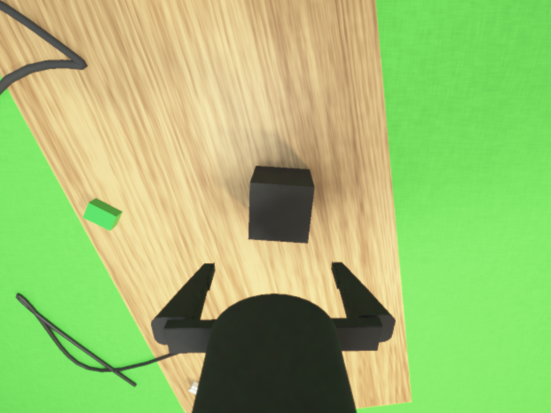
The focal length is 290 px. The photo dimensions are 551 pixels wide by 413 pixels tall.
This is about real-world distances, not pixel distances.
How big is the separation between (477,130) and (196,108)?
24.8 centimetres

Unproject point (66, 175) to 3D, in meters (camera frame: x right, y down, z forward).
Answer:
(-0.202, -0.031, 0.285)

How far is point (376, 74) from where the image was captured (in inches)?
9.53

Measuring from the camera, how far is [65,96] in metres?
0.26

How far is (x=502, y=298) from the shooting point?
327mm

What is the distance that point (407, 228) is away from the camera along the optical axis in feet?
0.97

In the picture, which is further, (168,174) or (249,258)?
(249,258)

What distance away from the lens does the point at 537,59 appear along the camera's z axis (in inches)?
9.26

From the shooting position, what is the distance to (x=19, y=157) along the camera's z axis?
0.28m

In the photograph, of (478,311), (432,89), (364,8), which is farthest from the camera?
(478,311)

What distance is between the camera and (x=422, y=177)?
0.28 m

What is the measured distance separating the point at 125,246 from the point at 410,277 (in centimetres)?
31.0

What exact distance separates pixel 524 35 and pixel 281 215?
0.24m

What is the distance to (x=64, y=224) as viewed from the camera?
308 millimetres

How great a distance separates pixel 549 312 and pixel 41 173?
1.848ft

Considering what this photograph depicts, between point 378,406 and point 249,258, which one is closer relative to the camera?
point 249,258

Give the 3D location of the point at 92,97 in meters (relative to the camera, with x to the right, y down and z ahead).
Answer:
(-0.159, -0.095, 0.256)
